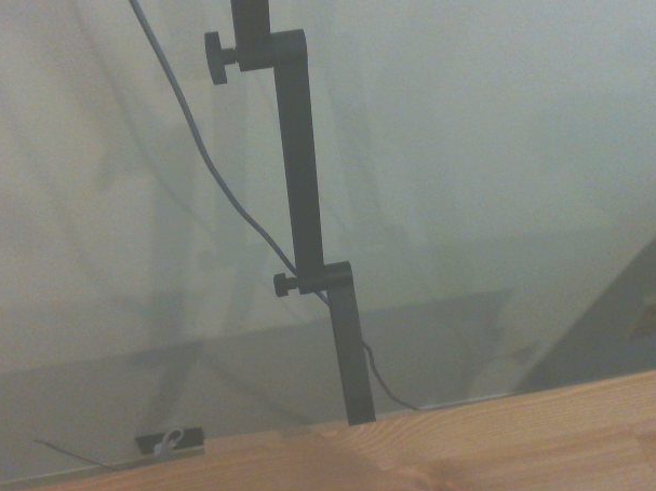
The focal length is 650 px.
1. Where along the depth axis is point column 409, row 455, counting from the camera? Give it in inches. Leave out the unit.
21.1
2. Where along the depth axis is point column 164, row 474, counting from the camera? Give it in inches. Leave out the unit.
20.7
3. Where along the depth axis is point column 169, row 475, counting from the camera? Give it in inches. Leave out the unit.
20.7
